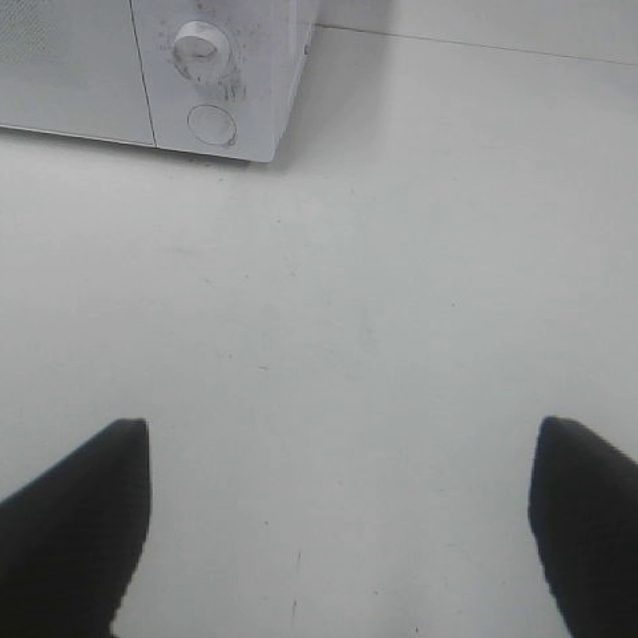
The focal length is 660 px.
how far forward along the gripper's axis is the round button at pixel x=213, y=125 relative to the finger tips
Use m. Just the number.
0.41
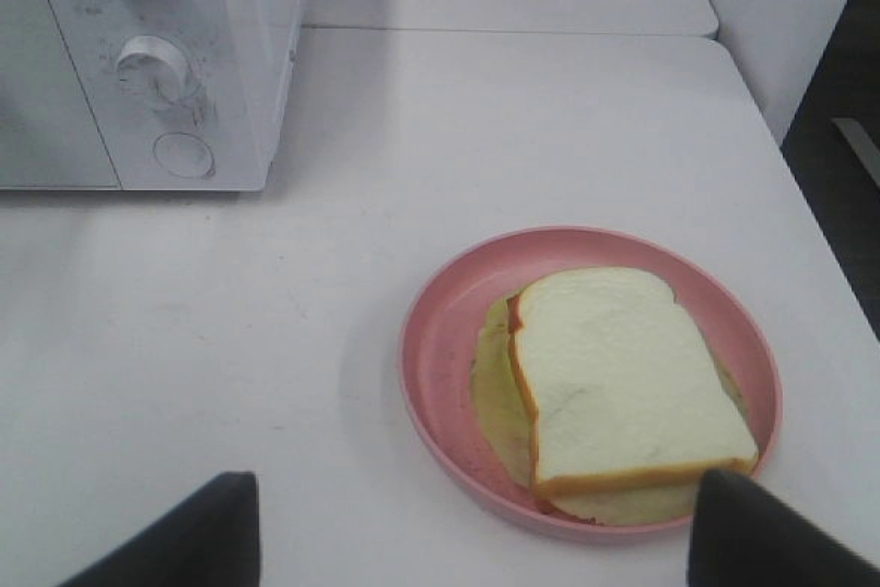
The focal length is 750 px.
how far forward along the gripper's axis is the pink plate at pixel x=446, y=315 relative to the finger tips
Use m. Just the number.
0.32
